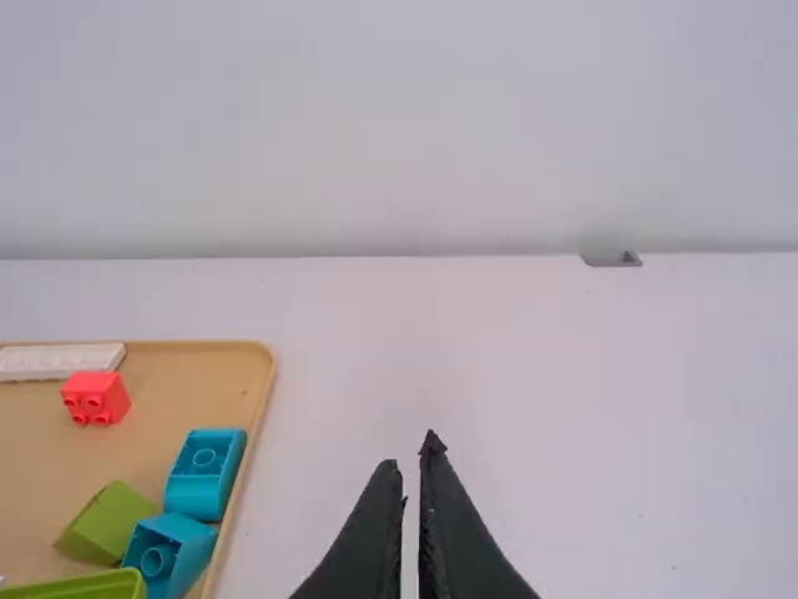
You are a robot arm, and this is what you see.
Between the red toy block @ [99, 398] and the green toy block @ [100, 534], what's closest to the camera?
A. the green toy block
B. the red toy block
A. the green toy block
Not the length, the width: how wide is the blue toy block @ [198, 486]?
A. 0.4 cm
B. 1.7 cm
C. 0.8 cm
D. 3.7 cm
D. 3.7 cm
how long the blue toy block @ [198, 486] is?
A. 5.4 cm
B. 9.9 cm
A. 5.4 cm
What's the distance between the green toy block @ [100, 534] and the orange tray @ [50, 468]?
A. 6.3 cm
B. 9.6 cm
B. 9.6 cm
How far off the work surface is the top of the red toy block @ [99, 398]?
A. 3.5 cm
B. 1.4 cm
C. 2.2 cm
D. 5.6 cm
A. 3.5 cm
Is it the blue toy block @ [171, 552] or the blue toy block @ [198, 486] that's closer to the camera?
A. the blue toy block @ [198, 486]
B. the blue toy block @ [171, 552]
B. the blue toy block @ [171, 552]
